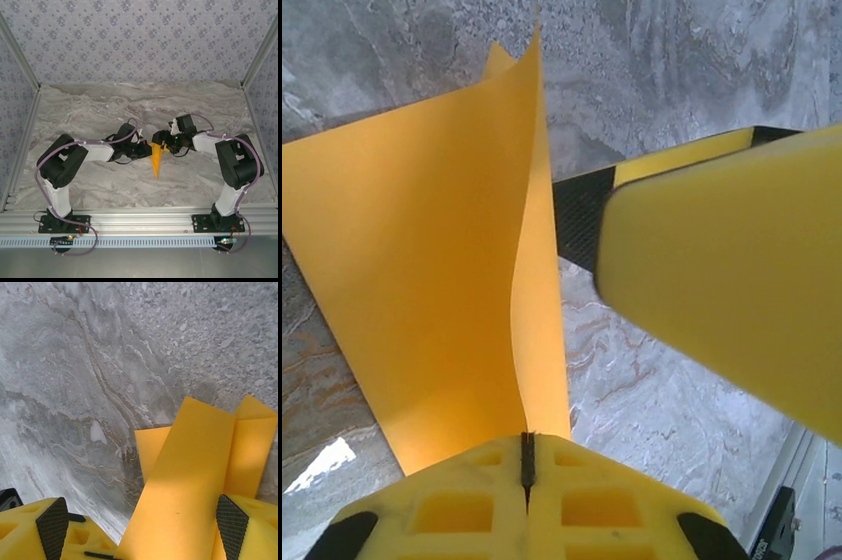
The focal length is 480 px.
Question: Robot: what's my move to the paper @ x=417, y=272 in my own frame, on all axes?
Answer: left 24 millimetres / up 29 millimetres / forward 26 millimetres

